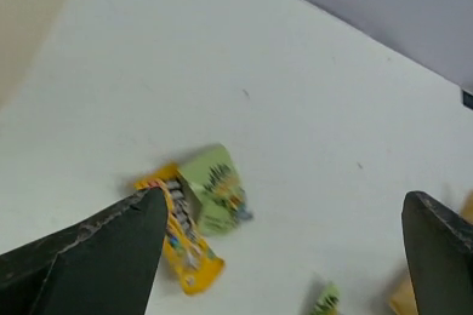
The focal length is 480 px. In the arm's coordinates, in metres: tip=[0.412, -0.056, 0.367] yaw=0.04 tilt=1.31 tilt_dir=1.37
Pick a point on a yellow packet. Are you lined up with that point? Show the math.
Yellow packet: at (189, 248)
Where the gripper would land if lowered vertically: (23, 267)
Gap right in the picture ≈ 0.136 m
Gap up in the picture ≈ 0.024 m
Picture right, in the arm's axes = (cos(yaw), sin(yaw)) = (cos(0.04), sin(0.04)) = (0.999, 0.040)
Picture up, in the arm's axes = (-sin(yaw), cos(yaw)) = (-0.040, 0.999)
Move = gap right · picture right + gap up · picture up = 0.136 · (0.999, 0.040) + 0.024 · (-0.040, 0.999) = (0.135, 0.029) m
Target = tip + move = (0.412, -0.056) + (0.135, 0.029) = (0.547, -0.027) m
Distance to move = √(0.135² + 0.029²) = 0.138 m
Lined up (within 0.02 m)? 0.138 ≥ 0.02, so no
